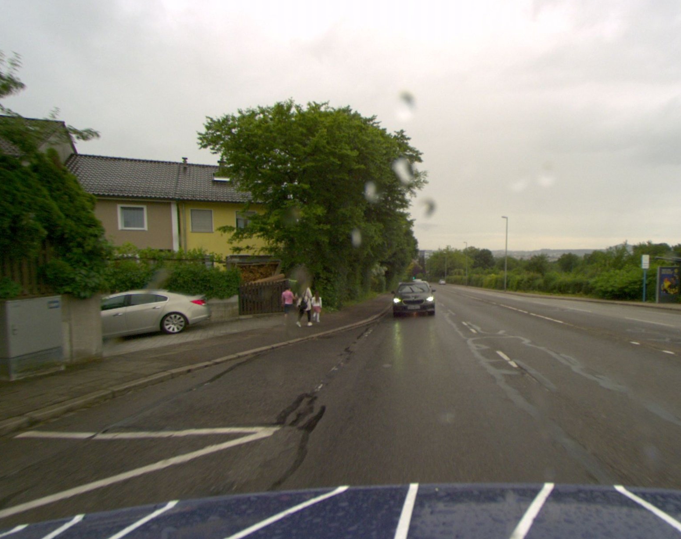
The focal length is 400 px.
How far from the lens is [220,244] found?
26.8 meters

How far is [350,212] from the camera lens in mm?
16473

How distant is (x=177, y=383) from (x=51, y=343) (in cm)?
196

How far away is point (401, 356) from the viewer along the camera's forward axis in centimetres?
877

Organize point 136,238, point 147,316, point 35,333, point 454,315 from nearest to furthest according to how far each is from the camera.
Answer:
point 35,333
point 147,316
point 454,315
point 136,238

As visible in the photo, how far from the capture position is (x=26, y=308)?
7266 millimetres

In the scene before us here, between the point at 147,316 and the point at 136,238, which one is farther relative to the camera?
the point at 136,238

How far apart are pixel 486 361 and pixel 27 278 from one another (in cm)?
812

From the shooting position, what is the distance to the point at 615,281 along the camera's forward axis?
86.2 ft

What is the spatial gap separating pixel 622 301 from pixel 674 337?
65.3ft

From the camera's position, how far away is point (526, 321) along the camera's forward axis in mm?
14374

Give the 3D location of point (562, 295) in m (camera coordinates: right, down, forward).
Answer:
(21.19, 2.40, 34.54)

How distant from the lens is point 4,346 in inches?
269

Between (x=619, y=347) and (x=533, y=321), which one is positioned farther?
(x=533, y=321)

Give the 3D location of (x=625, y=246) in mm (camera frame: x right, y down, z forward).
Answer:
(26793, -2213, 33052)

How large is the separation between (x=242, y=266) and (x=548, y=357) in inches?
514

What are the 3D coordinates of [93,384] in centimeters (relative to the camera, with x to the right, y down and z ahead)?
(-382, 186, 724)

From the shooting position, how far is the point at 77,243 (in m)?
7.92

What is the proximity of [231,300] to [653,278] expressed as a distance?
26266 millimetres

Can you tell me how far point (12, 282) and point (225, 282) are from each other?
8.04m

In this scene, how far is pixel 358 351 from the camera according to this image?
9684mm

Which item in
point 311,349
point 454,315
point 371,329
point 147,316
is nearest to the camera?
point 311,349
